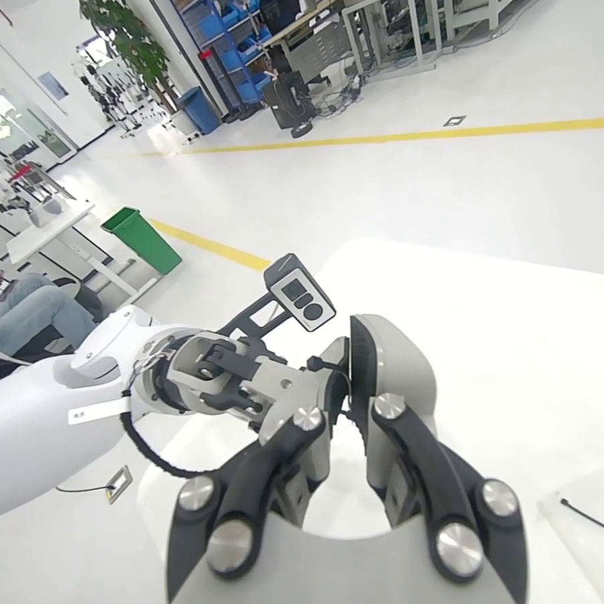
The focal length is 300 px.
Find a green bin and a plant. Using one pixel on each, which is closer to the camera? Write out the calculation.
Green bin: pixel (128, 223), depth ≈ 216.7 cm
Plant: pixel (113, 18), depth ≈ 387.0 cm
Comparison: 216.7 < 387.0
Closer: green bin
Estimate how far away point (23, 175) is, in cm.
399.0
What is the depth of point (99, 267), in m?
2.31
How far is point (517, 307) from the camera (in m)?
0.40
